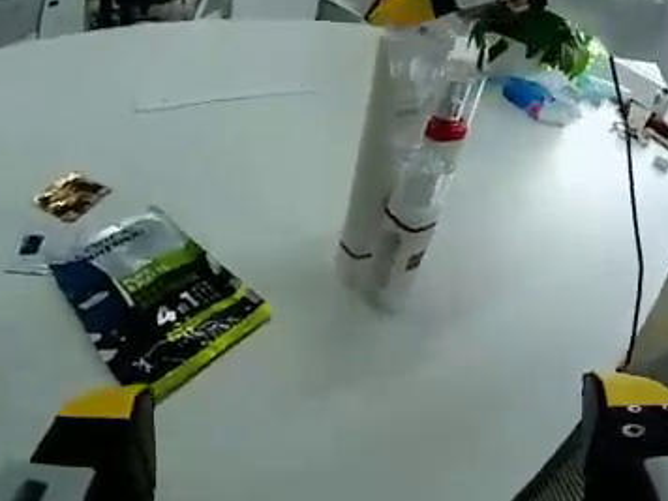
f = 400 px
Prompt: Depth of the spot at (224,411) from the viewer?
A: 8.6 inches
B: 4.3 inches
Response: A

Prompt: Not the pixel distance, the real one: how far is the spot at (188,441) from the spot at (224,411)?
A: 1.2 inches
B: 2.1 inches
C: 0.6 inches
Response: A

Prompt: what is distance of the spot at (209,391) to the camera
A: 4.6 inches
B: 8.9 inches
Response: B

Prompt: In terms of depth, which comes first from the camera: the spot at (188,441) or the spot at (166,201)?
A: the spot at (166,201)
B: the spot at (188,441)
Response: B

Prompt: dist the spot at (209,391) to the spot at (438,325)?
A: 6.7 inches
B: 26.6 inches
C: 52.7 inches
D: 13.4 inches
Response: A

